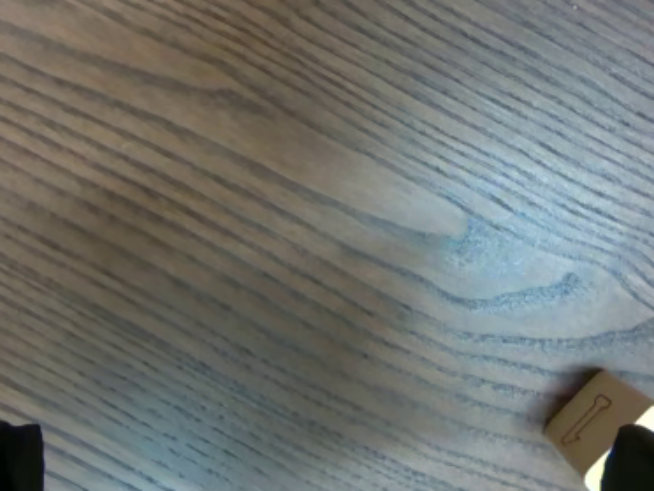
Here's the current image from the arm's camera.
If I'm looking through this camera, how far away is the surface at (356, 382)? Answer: 0.190 meters or so.
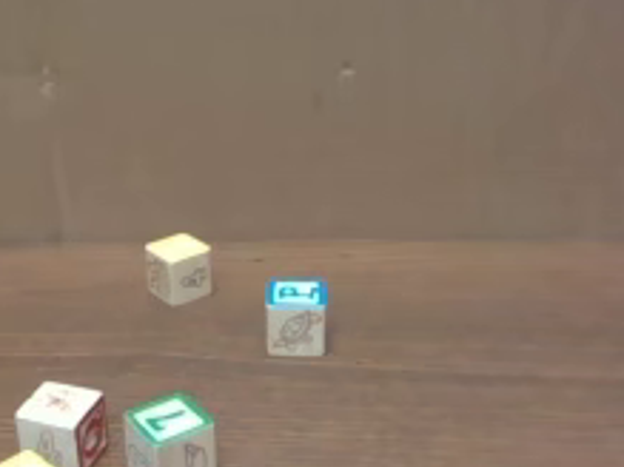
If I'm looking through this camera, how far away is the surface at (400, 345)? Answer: 0.510 meters or so.
